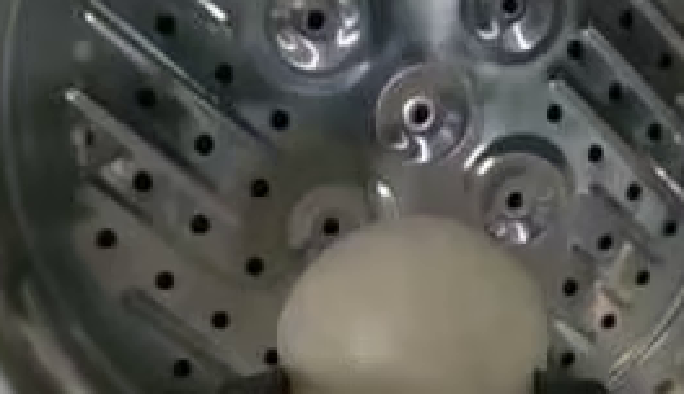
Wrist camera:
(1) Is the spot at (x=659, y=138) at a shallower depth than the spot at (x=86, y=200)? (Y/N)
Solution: N
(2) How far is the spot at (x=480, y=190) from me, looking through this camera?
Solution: 31.0 centimeters
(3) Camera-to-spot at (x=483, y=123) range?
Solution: 30.8 centimeters
